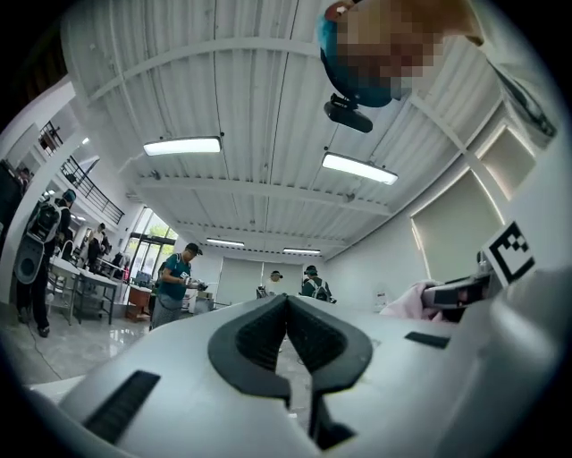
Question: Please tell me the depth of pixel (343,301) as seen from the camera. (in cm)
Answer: 394.0

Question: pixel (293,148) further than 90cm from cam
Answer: Yes.

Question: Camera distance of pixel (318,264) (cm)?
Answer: 545.4

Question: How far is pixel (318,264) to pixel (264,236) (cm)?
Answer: 280.4

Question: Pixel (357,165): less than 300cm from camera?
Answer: Yes.

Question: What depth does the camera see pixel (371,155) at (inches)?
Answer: 60.2

